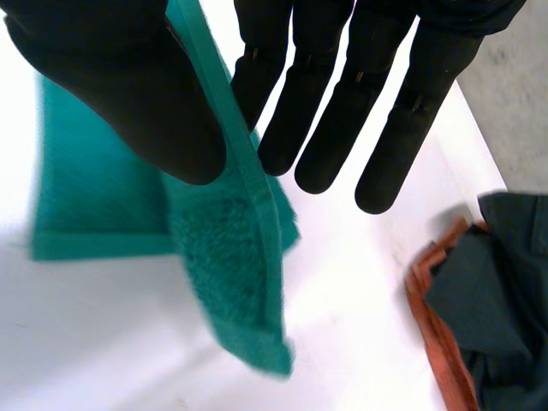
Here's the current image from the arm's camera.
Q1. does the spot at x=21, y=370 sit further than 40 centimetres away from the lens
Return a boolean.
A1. False

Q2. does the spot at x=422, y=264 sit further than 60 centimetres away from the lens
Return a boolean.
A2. False

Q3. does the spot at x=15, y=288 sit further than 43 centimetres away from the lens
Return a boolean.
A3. False

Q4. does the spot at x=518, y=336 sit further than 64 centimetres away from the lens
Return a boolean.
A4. False

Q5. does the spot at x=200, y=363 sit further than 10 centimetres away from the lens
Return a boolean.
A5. True

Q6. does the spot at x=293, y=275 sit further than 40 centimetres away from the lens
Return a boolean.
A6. False

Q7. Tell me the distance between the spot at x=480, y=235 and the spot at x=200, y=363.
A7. Roughly 31.8 centimetres

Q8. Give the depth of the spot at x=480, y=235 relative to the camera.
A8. Roughly 36.6 centimetres

